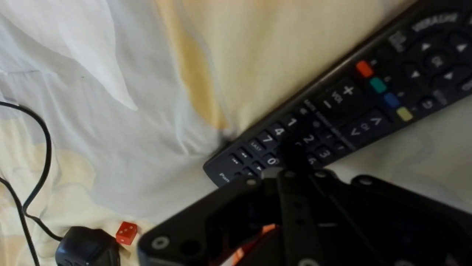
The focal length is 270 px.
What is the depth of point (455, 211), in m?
0.10
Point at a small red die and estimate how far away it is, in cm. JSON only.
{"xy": [127, 232], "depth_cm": 27.5}
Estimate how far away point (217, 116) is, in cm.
18.3
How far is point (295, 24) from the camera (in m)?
0.14
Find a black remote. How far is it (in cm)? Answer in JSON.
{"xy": [402, 77], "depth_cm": 12.2}
